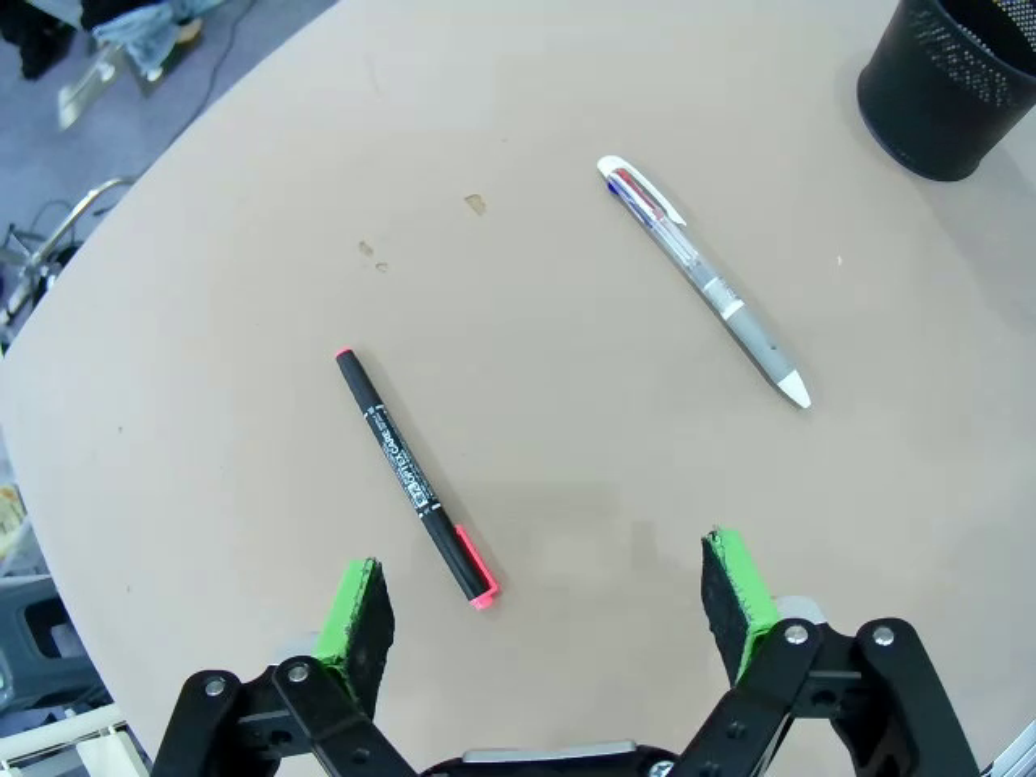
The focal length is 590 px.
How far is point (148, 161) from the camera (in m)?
1.431
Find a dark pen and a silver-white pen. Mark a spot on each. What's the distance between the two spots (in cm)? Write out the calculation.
Dark pen: at (411, 481), depth ≈ 24.8 cm
Silver-white pen: at (703, 279), depth ≈ 23.8 cm
Offset across the image ≈ 15.2 cm
Depth offset = 24.8 - 23.8 = 1.0 cm
Total distance = √(offset across the image² + depth offset²) = √(15.2² + 1.0²) = 15.2 cm
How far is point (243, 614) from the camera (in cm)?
26.6
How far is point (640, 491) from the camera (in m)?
0.240
